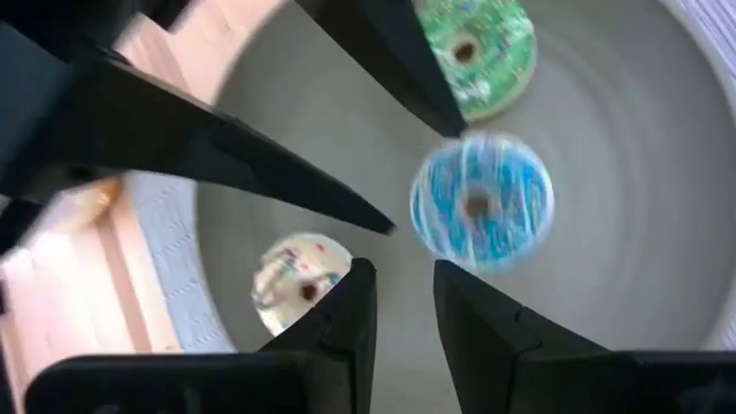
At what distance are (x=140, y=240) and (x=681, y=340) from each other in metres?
0.254

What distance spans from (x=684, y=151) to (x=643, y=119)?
1.6 cm

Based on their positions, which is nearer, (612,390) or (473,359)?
(612,390)

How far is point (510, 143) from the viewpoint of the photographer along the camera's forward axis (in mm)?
129

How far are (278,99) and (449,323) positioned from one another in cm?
13.0

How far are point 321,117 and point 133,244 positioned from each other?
144 mm

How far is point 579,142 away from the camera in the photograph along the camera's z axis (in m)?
0.132

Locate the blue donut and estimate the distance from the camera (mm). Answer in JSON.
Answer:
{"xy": [481, 201], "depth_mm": 131}

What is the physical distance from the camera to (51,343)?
247 mm

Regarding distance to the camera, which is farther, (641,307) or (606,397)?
(641,307)

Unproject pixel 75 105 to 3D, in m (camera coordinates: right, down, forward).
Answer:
(-0.050, -0.018, 0.062)

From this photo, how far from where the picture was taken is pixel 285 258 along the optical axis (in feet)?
0.516

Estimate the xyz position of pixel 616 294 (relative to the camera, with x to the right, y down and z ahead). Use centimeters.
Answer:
(8.4, 2.9, 12.5)

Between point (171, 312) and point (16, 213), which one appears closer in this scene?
point (16, 213)

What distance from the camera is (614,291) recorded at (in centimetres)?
12.5

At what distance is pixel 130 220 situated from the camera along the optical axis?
0.223 metres

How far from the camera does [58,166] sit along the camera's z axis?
68 millimetres

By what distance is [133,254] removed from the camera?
221 mm
